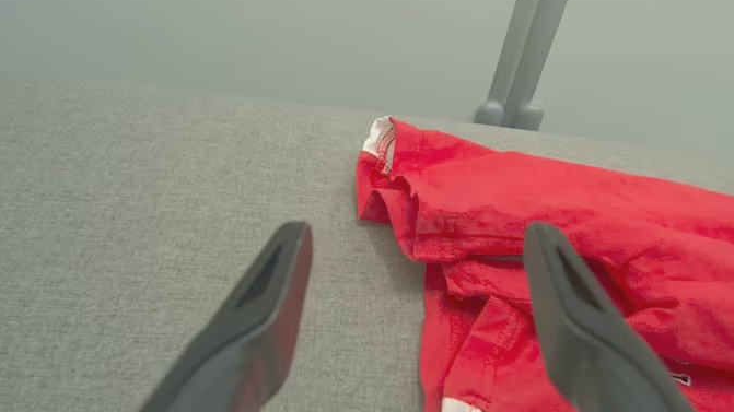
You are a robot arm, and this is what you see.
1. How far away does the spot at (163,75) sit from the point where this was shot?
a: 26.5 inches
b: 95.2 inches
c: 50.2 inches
a
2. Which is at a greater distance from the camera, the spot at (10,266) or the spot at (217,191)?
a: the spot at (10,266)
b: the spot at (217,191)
b
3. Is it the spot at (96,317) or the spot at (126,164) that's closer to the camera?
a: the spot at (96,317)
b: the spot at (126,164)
a
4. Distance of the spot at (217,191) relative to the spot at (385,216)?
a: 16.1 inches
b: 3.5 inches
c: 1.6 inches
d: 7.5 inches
b
